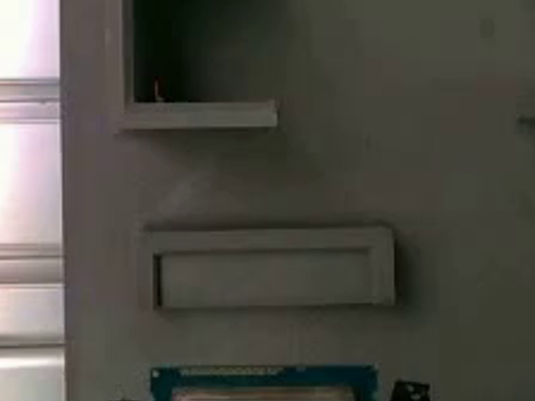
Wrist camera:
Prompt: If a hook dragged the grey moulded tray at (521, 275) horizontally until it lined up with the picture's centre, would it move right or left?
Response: left

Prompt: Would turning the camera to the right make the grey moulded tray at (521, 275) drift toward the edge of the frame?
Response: no

